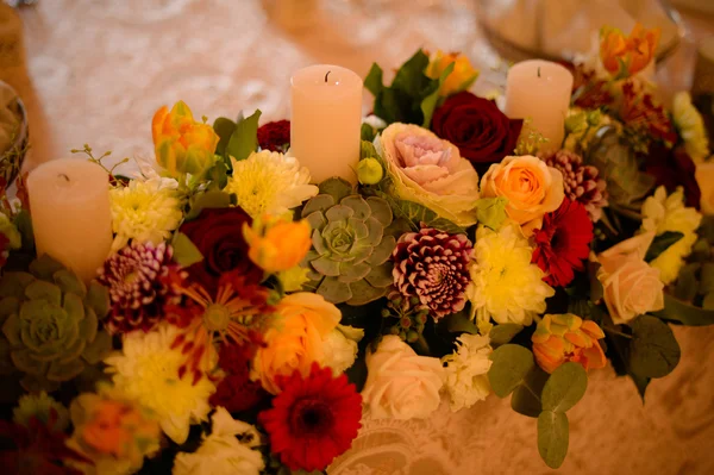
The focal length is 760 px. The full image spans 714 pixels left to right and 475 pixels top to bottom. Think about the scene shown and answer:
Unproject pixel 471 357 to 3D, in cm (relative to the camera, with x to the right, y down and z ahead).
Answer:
(12, 12, 76)

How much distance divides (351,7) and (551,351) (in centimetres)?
111

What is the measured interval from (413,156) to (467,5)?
1.07 m

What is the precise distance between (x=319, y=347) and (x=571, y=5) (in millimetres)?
1043

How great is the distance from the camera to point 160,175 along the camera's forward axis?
2.41 ft

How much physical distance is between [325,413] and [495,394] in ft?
0.81

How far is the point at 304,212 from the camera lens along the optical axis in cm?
70

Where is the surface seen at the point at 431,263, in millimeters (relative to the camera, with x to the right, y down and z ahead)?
(71, 25, 724)

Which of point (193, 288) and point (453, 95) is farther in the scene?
point (453, 95)

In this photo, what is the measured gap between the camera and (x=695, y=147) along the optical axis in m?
1.03

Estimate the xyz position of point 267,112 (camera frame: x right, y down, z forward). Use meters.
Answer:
(-0.16, -0.22, 1.32)

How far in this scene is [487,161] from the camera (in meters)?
0.83

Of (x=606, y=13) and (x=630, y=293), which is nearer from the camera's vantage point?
(x=630, y=293)

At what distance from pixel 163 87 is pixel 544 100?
74 centimetres

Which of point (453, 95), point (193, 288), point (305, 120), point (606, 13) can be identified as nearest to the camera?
point (193, 288)

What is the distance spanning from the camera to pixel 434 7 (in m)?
1.72

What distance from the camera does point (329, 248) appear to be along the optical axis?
70 cm

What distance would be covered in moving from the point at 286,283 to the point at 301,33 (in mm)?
1050

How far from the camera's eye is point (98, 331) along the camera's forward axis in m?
0.63

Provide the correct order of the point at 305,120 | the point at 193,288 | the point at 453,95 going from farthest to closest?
the point at 453,95 > the point at 305,120 > the point at 193,288

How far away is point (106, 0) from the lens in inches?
63.0

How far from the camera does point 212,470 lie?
0.64 meters

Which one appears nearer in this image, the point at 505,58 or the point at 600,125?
the point at 600,125
